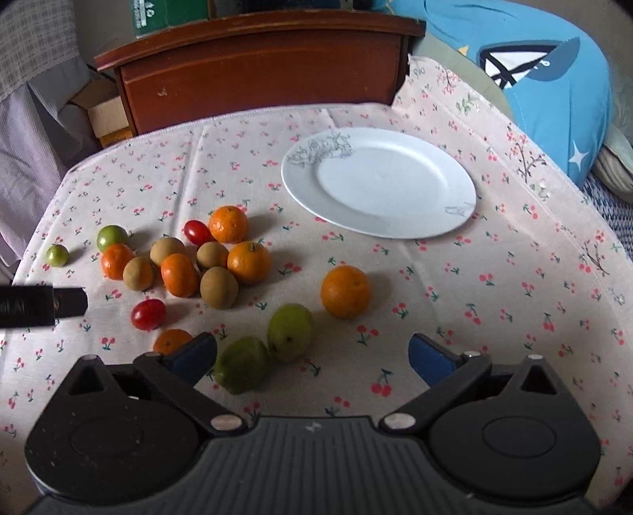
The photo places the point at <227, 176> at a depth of 0.311 m.
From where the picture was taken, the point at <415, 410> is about 0.060 m away.
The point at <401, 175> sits 0.304 m from the camera.
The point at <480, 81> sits 0.252 m from the camera.
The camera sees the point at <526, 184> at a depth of 0.232 m.
